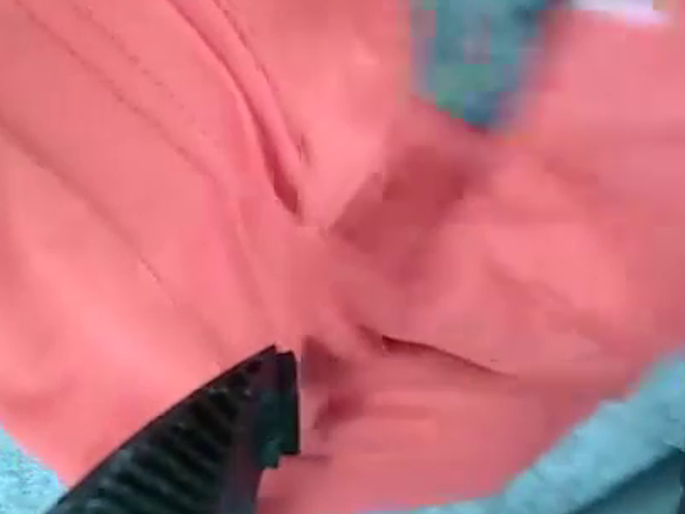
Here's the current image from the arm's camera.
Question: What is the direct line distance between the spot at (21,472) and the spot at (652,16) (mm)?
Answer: Approximately 194 millimeters.

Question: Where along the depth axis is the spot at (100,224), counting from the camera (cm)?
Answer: That's 16.7 centimeters.

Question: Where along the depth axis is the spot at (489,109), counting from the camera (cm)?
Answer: About 15.3 centimeters from the camera.

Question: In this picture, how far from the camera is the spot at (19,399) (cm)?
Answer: That's 18.9 centimeters.

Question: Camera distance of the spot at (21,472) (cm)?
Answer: Estimated at 21.5 centimeters.

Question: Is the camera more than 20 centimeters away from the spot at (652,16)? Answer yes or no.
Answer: No.

